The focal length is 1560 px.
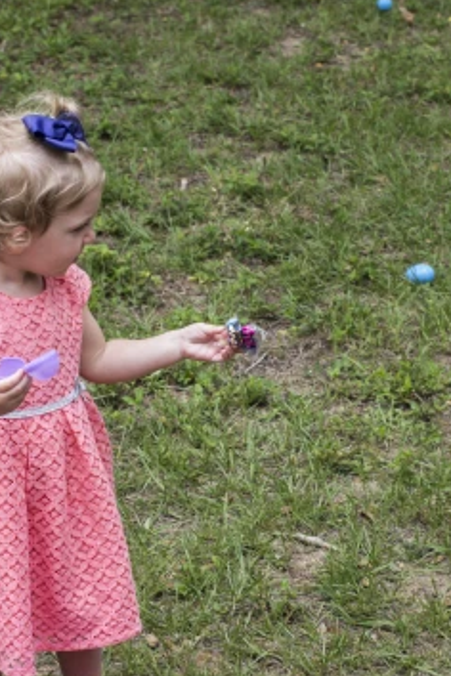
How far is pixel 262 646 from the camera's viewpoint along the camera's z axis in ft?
10.5

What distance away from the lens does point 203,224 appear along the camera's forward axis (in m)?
4.86

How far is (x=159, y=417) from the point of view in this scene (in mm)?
3952

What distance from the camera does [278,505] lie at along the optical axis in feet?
11.8

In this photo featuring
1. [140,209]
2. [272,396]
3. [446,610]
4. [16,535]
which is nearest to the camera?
[16,535]

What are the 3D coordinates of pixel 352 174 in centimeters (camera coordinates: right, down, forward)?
(42, -54, 514)

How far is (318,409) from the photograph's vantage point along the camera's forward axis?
13.1ft

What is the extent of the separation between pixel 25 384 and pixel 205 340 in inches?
18.1

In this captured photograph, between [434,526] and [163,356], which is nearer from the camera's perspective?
[163,356]

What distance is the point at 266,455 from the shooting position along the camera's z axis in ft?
12.5

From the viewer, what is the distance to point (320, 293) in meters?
4.51

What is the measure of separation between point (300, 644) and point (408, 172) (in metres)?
2.28

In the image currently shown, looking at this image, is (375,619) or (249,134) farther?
(249,134)

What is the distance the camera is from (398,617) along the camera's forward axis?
3.28 meters

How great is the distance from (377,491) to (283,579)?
40 centimetres

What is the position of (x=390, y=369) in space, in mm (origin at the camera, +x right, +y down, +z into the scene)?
(441, 84, 4132)

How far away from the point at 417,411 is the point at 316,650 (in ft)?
3.09

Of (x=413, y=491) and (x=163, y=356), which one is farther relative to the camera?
(x=413, y=491)

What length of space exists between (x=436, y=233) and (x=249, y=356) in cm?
82

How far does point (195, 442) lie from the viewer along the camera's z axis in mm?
3855

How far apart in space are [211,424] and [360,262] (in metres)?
0.90

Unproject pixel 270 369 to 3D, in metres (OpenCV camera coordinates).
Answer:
(0.12, 0.09, 4.20)

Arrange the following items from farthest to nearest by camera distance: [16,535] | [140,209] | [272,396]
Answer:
[140,209], [272,396], [16,535]
